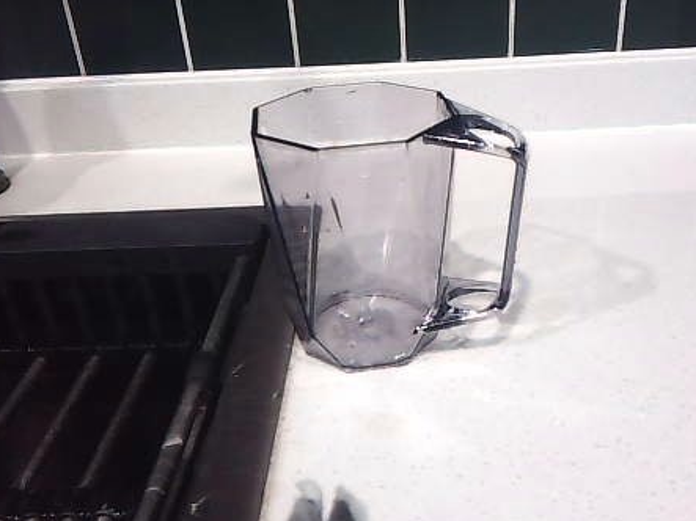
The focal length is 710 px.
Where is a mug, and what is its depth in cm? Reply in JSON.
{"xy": [376, 223], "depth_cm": 26.4}
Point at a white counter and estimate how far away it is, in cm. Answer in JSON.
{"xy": [666, 382], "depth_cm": 28.3}
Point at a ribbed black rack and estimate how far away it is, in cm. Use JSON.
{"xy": [24, 444], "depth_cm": 35.8}
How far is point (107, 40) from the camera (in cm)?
51.0
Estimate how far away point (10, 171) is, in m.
0.511
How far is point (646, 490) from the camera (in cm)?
23.5
